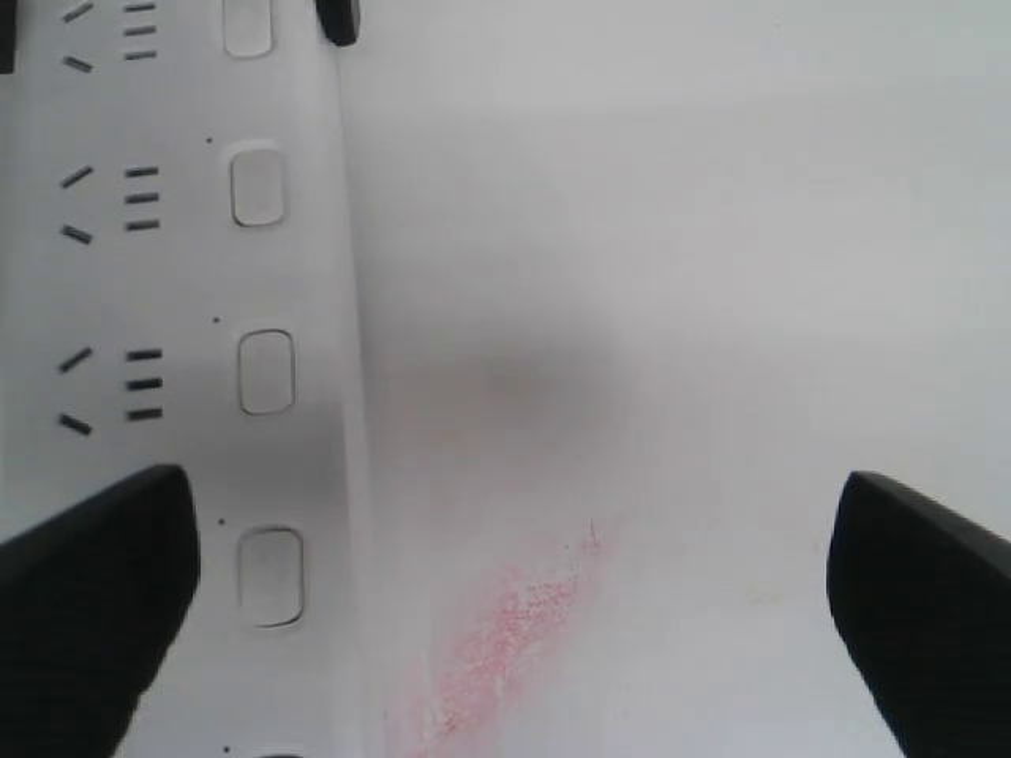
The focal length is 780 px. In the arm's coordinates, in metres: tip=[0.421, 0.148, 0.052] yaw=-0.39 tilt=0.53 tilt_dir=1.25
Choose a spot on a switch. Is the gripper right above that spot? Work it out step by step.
Switch: at (264, 351)
Where the gripper would land: (514, 534)
Offset right in the picture ≈ -0.054 m
Offset up in the picture ≈ 0.038 m
Picture right, in the arm's axes = (cos(yaw), sin(yaw)) = (cos(-0.39), sin(-0.39)) = (0.925, -0.380)
Picture up, in the arm's axes = (-sin(yaw), cos(yaw)) = (0.380, 0.925)
Move = offset right × picture right + offset up × picture up = -0.054 × (0.925, -0.380) + 0.038 × (0.380, 0.925) = (-0.036, 0.056) m
Goal = tip + move = (0.421, 0.148) + (-0.036, 0.056) = (0.385, 0.204) m
Length of the move = √((-0.036)² + 0.056²) = 0.067 m
Lined up (within 0.02 m)? 0.067 ≥ 0.02, so no
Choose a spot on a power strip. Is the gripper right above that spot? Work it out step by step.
Power strip: at (180, 322)
Where the gripper would land: (514, 534)
Offset right in the picture ≈ -0.072 m
Offset up in the picture ≈ 0.045 m
Picture right, in the arm's axes = (cos(yaw), sin(yaw)) = (cos(-0.39), sin(-0.39)) = (0.925, -0.380)
Picture up, in the arm's axes = (-sin(yaw), cos(yaw)) = (0.380, 0.925)
Move = offset right × picture right + offset up × picture up = -0.072 × (0.925, -0.380) + 0.045 × (0.380, 0.925) = (-0.049, 0.069) m
Goal = tip + move = (0.421, 0.148) + (-0.049, 0.069) = (0.372, 0.217) m
Length of the move = √((-0.049)² + 0.069²) = 0.085 m
Lined up (within 0.02 m)? 0.085 ≥ 0.02, so no
